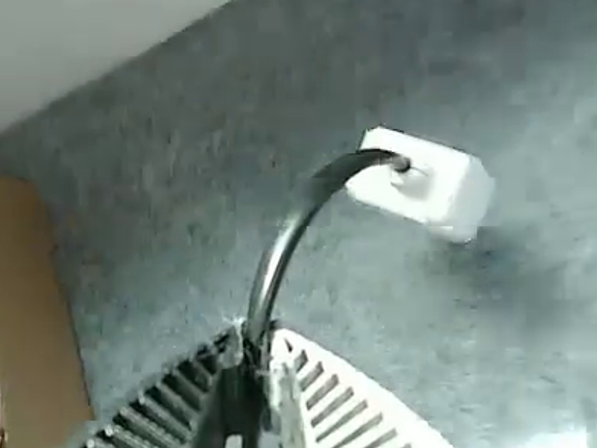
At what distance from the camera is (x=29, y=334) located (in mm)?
270

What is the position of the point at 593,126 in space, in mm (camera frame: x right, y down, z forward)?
(96, -32, 229)

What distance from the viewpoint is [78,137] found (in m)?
0.315

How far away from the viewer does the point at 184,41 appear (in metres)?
0.304

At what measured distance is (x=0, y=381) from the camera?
248mm

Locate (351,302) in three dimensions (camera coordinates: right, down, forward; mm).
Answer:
(19, 29, 248)

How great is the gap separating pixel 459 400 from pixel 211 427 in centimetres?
13.8

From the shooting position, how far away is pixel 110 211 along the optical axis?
299 millimetres

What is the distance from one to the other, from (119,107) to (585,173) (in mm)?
196

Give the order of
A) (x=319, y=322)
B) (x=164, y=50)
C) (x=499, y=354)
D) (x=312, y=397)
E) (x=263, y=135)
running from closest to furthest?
1. (x=312, y=397)
2. (x=499, y=354)
3. (x=319, y=322)
4. (x=263, y=135)
5. (x=164, y=50)

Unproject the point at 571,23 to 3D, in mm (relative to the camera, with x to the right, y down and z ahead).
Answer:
(93, -68, 239)

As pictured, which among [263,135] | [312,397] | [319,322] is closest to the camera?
[312,397]

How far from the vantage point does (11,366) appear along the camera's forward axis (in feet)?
0.851

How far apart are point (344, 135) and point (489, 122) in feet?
0.175

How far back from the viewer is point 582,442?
8.27 inches

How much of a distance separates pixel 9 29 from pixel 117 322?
125 mm

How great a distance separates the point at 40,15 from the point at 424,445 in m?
0.243

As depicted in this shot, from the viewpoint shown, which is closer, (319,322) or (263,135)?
(319,322)

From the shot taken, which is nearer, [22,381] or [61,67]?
[22,381]

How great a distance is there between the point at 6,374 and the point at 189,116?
12.7cm

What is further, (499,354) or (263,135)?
(263,135)

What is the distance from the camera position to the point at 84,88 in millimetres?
320

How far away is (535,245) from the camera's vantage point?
0.228m
